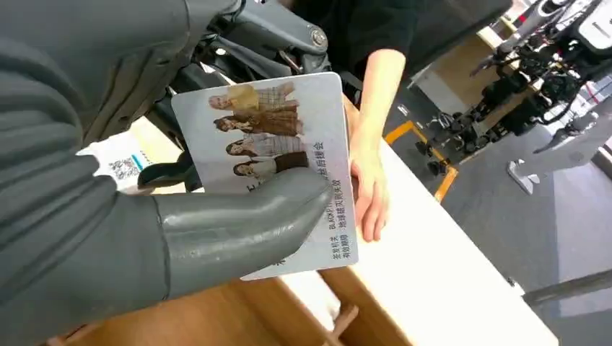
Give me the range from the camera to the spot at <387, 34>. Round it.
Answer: About 24 inches
